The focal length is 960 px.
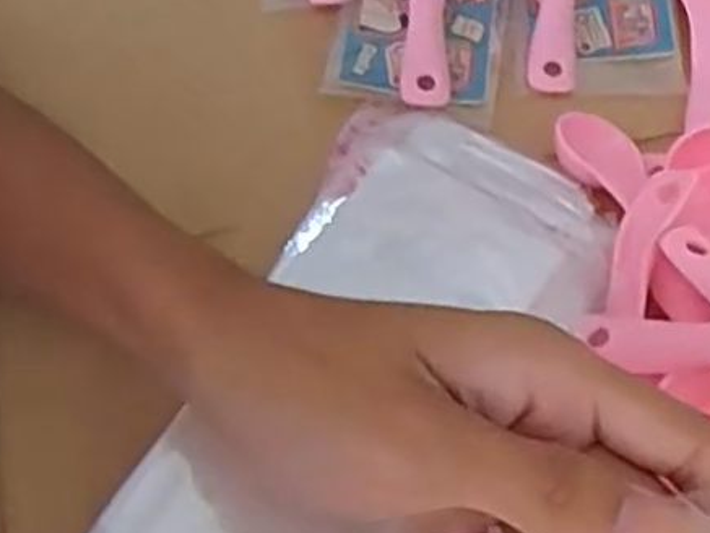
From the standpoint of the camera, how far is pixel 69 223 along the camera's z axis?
26.8cm

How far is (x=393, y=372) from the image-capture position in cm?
20.9

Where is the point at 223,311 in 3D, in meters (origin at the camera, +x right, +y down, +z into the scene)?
(-0.032, 0.011, 0.233)

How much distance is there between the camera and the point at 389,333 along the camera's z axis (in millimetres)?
217

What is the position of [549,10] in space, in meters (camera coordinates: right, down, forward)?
(0.085, -0.111, 0.413)

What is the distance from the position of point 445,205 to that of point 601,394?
0.465 ft

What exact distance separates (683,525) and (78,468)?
197 millimetres

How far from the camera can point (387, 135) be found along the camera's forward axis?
0.354 m

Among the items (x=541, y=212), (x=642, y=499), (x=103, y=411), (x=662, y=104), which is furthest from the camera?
(x=662, y=104)

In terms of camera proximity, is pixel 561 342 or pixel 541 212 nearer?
pixel 561 342

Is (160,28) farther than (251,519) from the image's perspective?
Yes

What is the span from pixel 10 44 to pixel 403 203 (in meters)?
0.216

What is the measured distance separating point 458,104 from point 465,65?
0.76 inches

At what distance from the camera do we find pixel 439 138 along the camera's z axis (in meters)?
0.357

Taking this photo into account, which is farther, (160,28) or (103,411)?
(160,28)

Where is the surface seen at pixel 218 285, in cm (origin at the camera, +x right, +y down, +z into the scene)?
(-3.4, 0.5, 24.0)

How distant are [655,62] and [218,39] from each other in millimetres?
198

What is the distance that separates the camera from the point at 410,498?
200mm

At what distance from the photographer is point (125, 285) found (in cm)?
25.0

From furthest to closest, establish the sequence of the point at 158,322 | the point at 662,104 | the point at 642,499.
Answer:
the point at 662,104
the point at 158,322
the point at 642,499

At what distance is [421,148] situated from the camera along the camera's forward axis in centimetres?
34.9

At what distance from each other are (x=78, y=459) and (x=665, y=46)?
0.930 feet

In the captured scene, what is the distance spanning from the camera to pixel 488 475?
0.200 meters
